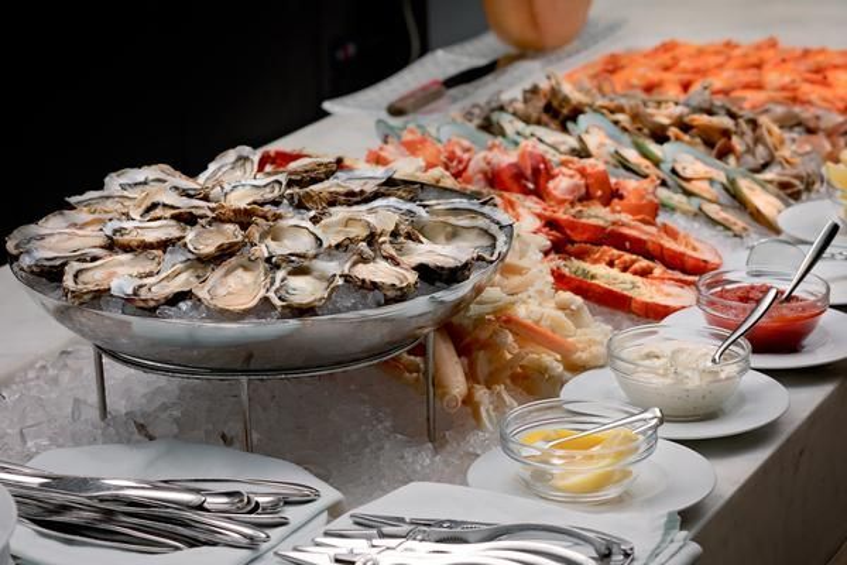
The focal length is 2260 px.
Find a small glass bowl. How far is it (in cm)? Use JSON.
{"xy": [576, 455], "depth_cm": 156.7}
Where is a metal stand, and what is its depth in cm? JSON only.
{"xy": [261, 375], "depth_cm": 162.3}
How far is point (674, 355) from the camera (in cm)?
176.5
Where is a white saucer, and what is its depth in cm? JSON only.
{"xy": [643, 496], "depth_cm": 158.7}
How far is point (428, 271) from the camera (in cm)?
165.1
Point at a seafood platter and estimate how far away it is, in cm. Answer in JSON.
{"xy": [261, 262], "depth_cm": 164.0}
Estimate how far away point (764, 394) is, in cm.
176.5
